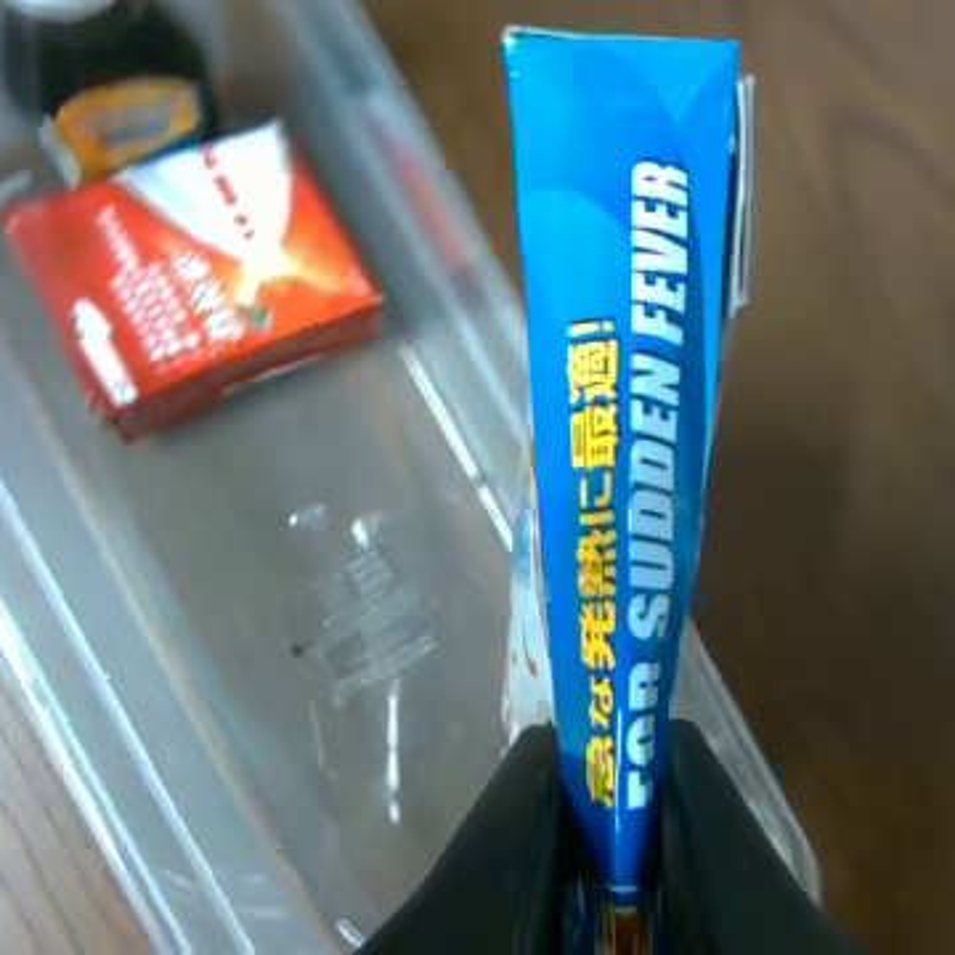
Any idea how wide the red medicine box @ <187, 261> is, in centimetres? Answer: Around 8.2 cm, I'd say.
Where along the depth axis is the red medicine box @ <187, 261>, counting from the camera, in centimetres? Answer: 24.8 cm.
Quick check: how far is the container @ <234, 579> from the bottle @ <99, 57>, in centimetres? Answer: Just about 15.1 cm.
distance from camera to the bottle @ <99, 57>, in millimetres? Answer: 217 mm.
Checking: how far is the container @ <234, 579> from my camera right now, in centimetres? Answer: 27.4 cm.
